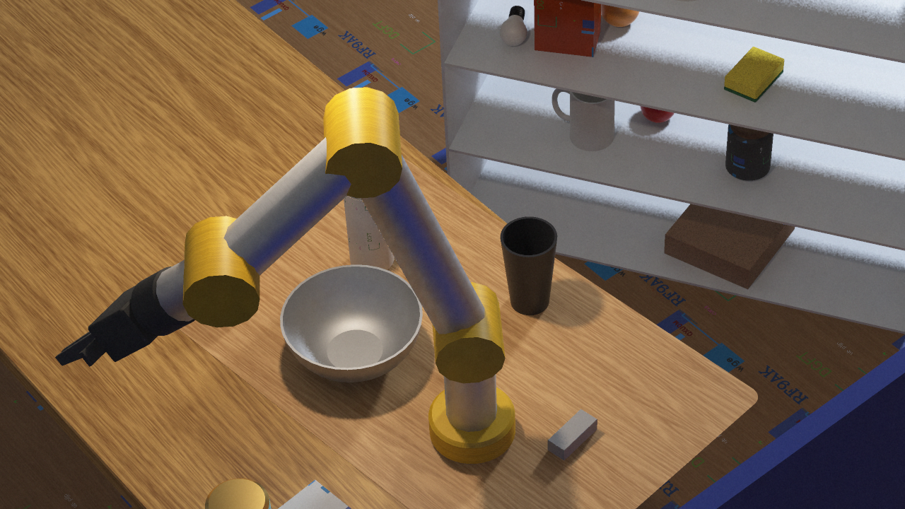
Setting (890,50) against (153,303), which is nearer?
(153,303)

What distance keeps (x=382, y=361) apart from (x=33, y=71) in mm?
764

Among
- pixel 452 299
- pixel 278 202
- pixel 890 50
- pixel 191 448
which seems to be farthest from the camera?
pixel 890 50

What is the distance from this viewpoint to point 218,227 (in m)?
2.032

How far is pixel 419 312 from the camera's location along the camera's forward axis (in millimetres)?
2409

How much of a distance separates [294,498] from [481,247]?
0.484 meters

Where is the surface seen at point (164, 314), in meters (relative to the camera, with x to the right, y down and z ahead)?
(-0.282, 0.059, 2.069)

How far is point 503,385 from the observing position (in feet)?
7.905

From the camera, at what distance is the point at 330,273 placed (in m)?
2.463

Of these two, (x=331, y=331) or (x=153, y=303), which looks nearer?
(x=153, y=303)

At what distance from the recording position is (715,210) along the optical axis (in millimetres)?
3671

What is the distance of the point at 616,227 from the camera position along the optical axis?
3717mm

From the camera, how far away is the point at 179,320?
2.076 metres

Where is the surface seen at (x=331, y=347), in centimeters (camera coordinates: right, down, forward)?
(-14.0, 10.8, 245.5)

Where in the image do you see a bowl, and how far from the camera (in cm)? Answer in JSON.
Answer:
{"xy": [351, 322], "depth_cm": 247.8}

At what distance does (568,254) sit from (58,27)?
1.123 meters

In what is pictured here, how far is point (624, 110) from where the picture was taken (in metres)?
3.645

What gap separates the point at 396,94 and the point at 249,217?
1.995 meters
